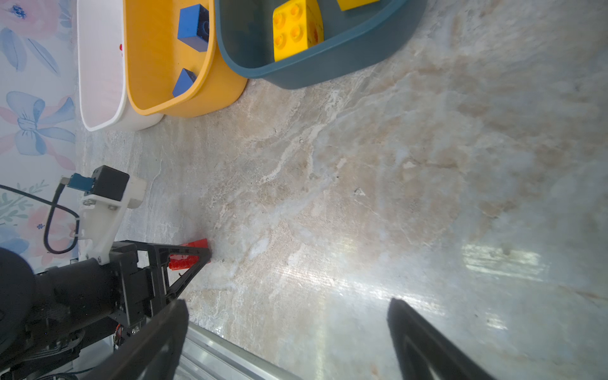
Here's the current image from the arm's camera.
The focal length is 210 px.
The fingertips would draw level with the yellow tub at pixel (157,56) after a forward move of 27.9 centimeters.
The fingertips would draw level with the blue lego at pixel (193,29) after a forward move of 23.5 centimeters.
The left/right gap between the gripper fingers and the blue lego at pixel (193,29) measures 10.5 centimeters left.
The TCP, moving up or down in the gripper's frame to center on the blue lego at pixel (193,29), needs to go 13.1 centimeters up.
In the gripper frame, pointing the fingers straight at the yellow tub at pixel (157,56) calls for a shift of 17.6 centimeters left and 10.9 centimeters up.
